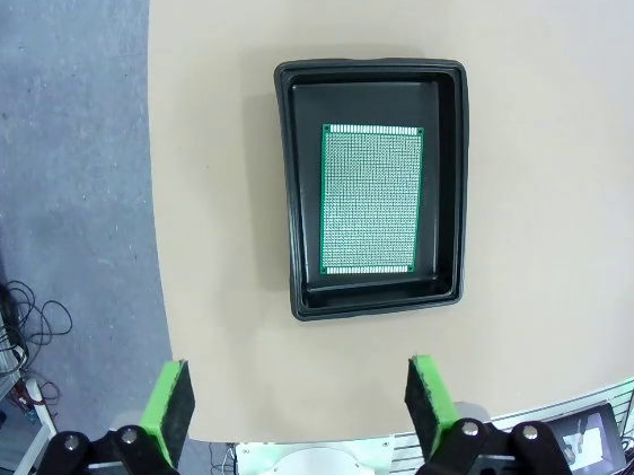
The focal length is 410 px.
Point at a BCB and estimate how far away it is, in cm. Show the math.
Location: (372, 198)
Edge pixels: (369, 272), (373, 125)
Size in pixels = √((373 − 369)² + (272 − 125)²) = 147 px
Actual size ≈ 11.8 cm
Depth = focal length × actual size ÷ size in pixels = 410 × 11.8 ÷ 147 = 32.9 cm
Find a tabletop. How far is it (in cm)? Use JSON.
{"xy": [570, 339], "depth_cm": 37.5}
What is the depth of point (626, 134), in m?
0.311
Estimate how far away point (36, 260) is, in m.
1.194
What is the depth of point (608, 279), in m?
0.357
